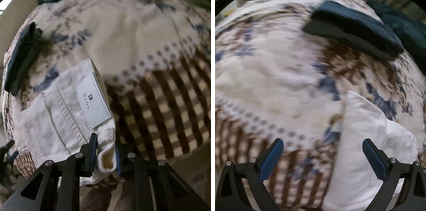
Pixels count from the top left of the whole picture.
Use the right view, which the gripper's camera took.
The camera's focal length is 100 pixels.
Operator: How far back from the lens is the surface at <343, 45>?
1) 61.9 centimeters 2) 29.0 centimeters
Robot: 2) 29.0 centimeters
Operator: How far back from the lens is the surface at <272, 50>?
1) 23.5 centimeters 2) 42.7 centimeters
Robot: 1) 23.5 centimeters
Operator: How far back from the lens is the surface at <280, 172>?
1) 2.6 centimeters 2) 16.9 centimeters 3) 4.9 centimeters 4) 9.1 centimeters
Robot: 2) 16.9 centimeters
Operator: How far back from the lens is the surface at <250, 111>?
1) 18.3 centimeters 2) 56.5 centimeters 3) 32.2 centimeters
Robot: 1) 18.3 centimeters
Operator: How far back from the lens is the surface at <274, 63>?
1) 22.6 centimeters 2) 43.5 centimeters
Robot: 1) 22.6 centimeters
